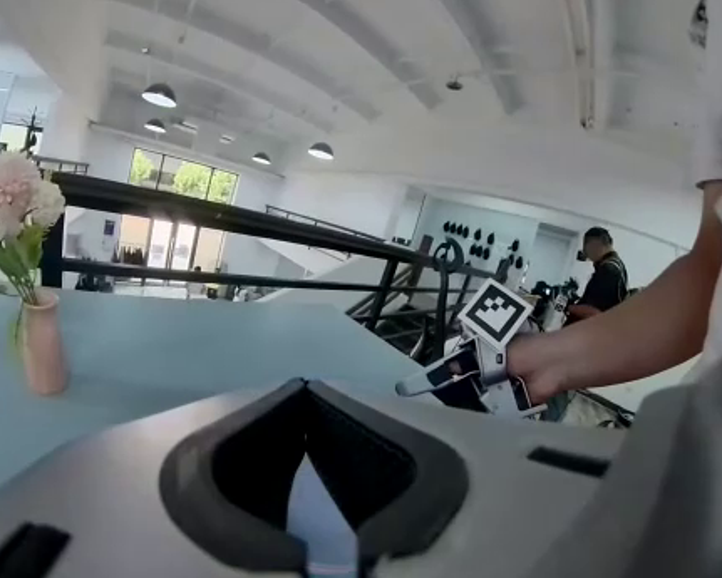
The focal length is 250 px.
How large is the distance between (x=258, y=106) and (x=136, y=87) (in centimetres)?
304.2

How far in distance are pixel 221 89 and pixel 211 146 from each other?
158.9cm

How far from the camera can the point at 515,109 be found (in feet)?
10.997

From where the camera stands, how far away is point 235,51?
110.17 inches

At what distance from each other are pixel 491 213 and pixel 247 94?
590.0cm

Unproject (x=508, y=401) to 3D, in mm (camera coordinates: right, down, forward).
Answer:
(177, 133, 285)

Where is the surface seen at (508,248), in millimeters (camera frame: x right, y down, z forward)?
(3253, -801, 5378)

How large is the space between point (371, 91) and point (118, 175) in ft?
20.395

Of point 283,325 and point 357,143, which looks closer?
point 283,325

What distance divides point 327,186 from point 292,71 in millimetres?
2831

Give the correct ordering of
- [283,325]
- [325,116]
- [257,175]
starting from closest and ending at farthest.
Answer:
[283,325] → [325,116] → [257,175]

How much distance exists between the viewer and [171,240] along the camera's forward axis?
538.8cm

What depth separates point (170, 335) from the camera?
1.350 ft

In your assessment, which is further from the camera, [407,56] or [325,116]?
[325,116]

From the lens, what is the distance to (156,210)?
49.2cm

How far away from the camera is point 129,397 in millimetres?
248

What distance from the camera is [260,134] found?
5516 mm

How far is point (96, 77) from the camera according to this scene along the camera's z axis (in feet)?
7.049

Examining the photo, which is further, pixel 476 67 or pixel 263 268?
pixel 263 268

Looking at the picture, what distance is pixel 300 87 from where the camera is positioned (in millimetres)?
3970

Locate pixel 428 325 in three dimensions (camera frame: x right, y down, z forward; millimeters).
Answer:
(367, 202, 1416)

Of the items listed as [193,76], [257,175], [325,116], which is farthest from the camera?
[257,175]

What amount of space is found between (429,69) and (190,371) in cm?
464.8
